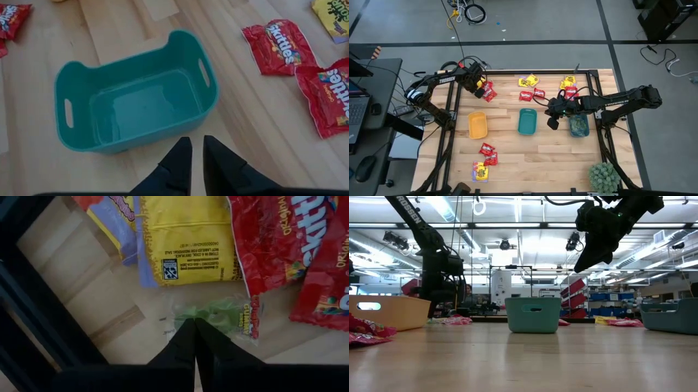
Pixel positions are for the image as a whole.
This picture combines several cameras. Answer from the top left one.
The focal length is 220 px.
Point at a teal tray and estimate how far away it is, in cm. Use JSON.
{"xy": [135, 96], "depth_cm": 27.0}
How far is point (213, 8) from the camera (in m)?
0.32
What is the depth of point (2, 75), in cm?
31.2
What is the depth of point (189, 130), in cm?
23.9
